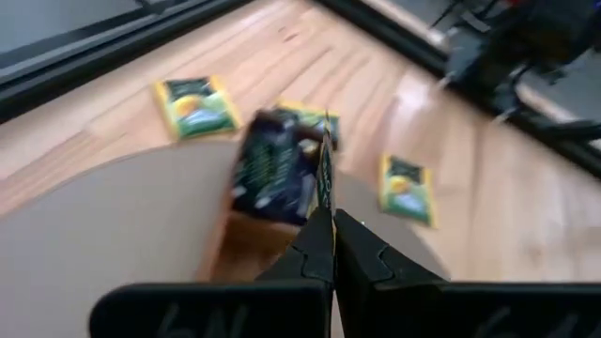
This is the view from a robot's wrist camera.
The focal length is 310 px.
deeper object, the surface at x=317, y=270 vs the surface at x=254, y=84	the surface at x=254, y=84
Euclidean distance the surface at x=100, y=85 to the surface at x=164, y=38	9.4 cm
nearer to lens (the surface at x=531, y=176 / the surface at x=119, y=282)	the surface at x=119, y=282
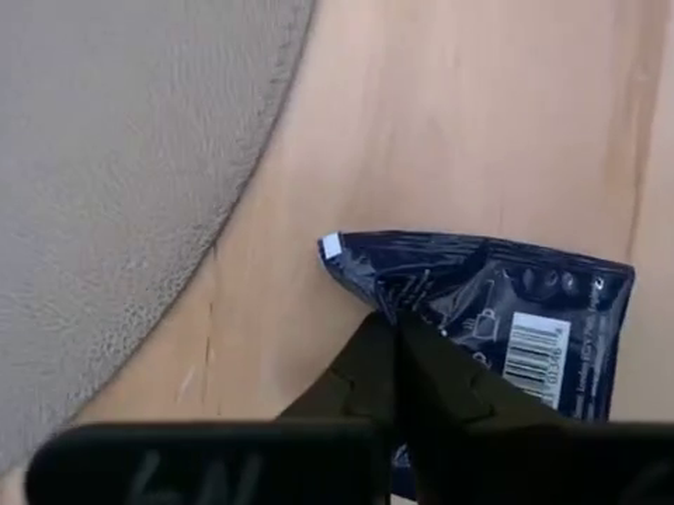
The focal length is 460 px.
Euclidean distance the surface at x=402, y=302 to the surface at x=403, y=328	0.9 cm
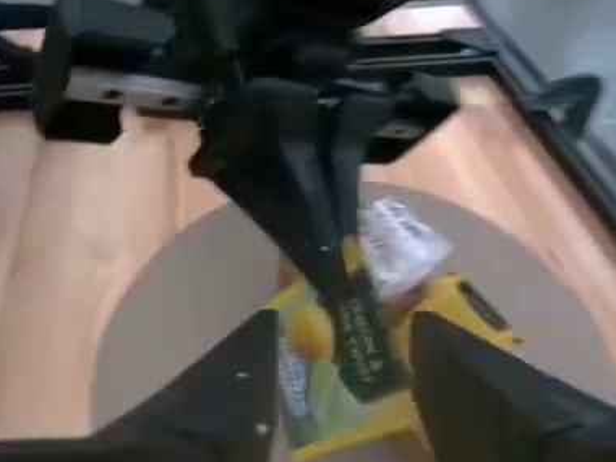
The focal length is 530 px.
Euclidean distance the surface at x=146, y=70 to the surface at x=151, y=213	31.6 cm
